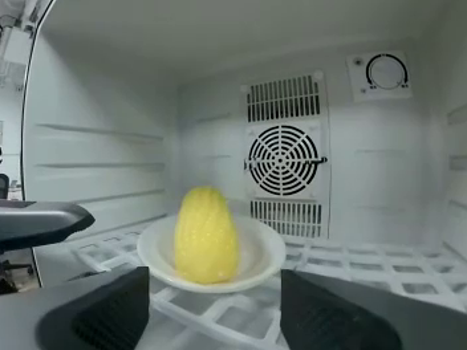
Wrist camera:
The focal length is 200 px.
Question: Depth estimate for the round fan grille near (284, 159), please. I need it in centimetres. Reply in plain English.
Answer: It's about 21.7 cm away.

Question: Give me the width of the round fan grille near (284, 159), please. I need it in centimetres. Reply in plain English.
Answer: I'd estimate 7.9 cm.

